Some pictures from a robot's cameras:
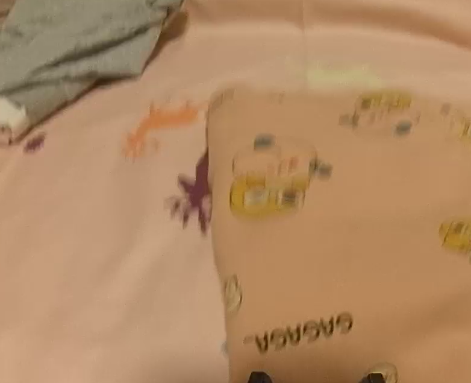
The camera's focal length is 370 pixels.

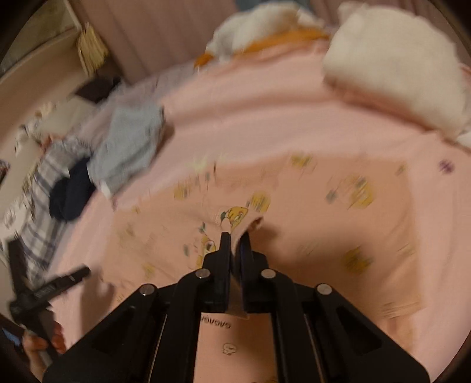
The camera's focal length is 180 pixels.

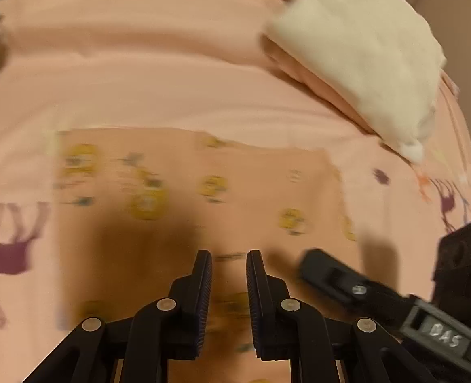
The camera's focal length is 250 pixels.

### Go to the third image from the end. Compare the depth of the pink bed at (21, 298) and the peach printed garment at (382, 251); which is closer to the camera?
the peach printed garment

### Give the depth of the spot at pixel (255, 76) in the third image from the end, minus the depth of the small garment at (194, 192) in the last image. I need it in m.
0.111 m

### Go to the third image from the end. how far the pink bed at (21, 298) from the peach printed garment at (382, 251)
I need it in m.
approx. 0.176 m

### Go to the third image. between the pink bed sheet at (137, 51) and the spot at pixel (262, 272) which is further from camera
the pink bed sheet at (137, 51)

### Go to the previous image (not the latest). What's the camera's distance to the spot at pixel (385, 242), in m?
approx. 0.110 m

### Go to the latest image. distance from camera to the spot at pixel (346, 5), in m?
approx. 0.230 m

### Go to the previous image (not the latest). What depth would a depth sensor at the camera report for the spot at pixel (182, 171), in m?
approx. 0.298 m

